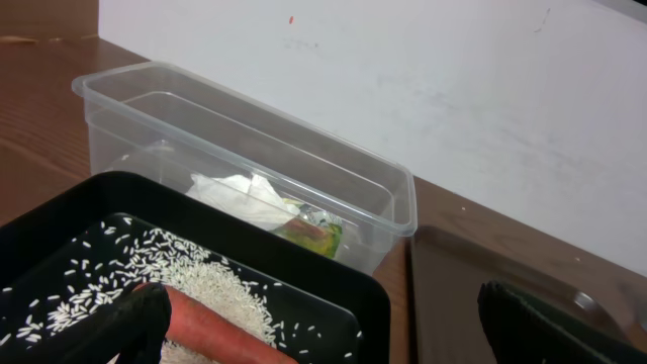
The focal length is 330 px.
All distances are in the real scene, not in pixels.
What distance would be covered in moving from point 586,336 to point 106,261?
0.983ft

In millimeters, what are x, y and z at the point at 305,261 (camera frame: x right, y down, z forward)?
(-17, 71, 293)

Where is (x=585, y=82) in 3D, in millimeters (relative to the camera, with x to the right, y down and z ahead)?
(407, -156, 507)

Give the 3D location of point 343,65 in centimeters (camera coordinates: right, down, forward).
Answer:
(3.1, -19.9, 55.9)

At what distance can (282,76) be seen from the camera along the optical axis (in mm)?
586

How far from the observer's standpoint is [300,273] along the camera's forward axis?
0.299m

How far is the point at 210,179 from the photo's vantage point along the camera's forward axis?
300 millimetres

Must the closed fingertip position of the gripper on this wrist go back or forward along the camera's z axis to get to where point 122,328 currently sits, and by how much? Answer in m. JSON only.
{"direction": "back", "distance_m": 0.022}

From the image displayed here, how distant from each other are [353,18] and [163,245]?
0.440 metres

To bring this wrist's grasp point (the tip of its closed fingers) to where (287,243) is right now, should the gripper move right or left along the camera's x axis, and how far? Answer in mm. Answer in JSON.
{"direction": "left", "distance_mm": 32}

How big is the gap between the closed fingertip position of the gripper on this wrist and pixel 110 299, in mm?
215

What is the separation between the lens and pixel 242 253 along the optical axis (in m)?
0.302

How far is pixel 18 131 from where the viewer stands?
34.7 centimetres

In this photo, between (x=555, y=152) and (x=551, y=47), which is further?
(x=555, y=152)

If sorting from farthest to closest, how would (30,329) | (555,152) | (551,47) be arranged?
(555,152) > (551,47) > (30,329)

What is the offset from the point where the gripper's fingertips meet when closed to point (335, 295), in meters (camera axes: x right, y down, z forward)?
(0.010, 0.070, 0.205)

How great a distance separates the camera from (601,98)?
0.513 meters

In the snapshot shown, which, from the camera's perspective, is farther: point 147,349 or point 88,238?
point 88,238

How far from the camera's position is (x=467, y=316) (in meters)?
0.355

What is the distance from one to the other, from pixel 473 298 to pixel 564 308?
158 mm

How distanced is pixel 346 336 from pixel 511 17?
1.662 feet

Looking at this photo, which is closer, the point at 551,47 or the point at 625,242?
the point at 551,47

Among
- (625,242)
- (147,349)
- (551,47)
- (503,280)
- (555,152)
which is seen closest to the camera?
(147,349)

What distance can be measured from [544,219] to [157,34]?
31.53 inches

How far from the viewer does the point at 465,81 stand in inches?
21.06

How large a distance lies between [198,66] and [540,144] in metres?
0.624

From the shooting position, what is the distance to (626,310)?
0.488m
